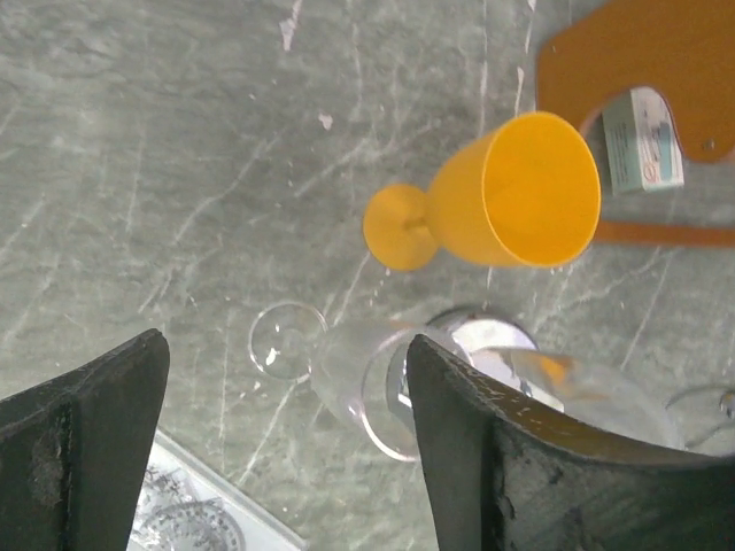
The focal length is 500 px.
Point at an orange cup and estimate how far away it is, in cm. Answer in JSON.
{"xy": [509, 206], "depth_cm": 33.4}
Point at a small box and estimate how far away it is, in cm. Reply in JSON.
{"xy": [641, 140], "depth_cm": 44.1}
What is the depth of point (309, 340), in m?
0.401
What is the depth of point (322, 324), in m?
0.405
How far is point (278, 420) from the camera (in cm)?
39.3
